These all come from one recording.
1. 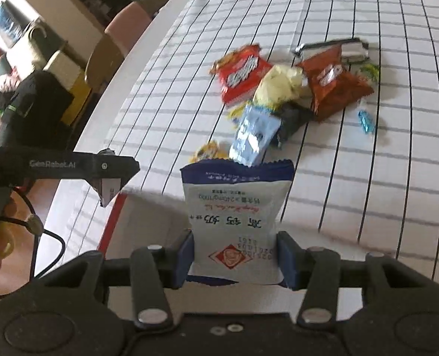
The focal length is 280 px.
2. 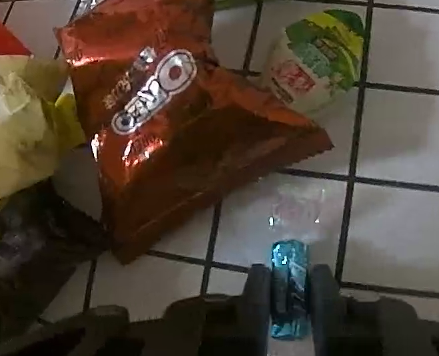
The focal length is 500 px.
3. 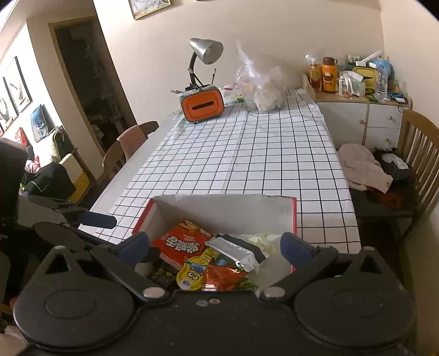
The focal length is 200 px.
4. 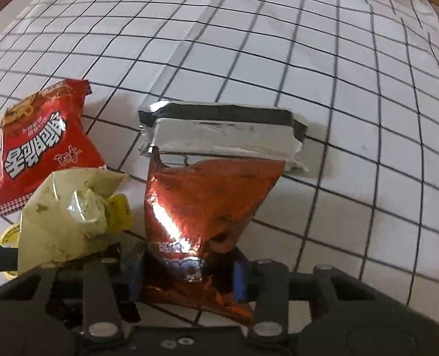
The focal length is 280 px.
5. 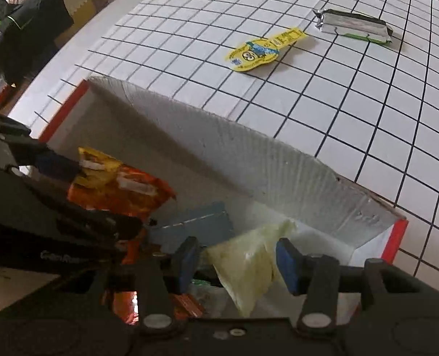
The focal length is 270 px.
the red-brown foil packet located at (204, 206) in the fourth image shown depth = 12 cm
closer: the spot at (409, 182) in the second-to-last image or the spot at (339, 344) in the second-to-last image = the spot at (339, 344) in the second-to-last image
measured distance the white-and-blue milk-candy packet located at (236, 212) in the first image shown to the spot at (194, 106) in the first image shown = 37 cm
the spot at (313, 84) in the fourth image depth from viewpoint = 23 cm
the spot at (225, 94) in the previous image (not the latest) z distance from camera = 23 cm
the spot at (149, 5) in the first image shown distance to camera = 82 cm
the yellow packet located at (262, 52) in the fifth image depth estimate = 32 cm
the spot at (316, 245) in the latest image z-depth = 22 cm
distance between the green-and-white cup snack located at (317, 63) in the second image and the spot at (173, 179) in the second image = 7 cm
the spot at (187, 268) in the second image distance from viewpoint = 18 cm
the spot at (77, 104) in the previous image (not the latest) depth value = 21 cm
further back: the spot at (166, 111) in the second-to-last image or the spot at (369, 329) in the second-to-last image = the spot at (166, 111) in the second-to-last image
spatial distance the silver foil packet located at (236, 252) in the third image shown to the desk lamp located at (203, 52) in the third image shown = 91 cm
